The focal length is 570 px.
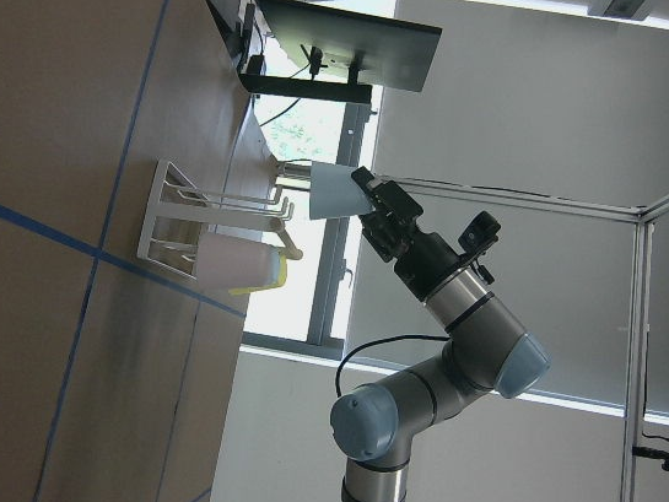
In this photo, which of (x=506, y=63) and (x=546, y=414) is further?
(x=506, y=63)

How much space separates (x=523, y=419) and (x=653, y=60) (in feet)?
5.651

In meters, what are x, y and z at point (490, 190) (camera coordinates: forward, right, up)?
(1.385, 0.375, 0.145)

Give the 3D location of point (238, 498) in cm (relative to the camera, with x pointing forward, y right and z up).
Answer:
(239.8, -40.0, -103.6)

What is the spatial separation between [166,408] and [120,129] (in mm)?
488

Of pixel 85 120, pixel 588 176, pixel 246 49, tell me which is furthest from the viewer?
pixel 588 176

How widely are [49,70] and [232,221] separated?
0.285 m

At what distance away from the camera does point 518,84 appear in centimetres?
265.4

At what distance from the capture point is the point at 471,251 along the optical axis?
2.409ft

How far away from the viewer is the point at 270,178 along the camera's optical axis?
55.53 inches

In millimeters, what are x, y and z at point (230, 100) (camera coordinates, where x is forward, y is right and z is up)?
(996, -184, 266)

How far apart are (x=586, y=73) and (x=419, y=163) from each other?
0.869 meters

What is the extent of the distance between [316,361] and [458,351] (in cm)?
191.2

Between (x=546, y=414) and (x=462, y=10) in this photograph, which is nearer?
(x=546, y=414)

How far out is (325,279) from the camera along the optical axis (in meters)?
2.781

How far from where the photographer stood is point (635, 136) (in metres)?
2.601

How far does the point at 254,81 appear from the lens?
1213 mm

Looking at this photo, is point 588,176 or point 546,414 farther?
point 588,176

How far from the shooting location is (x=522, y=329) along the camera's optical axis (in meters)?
0.674

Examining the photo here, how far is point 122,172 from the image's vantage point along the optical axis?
0.639m

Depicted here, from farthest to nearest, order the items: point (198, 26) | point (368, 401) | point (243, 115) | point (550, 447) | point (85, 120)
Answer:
point (550, 447)
point (243, 115)
point (198, 26)
point (368, 401)
point (85, 120)

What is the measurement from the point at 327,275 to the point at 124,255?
211.8cm

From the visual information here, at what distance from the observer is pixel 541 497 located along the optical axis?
2.348 m
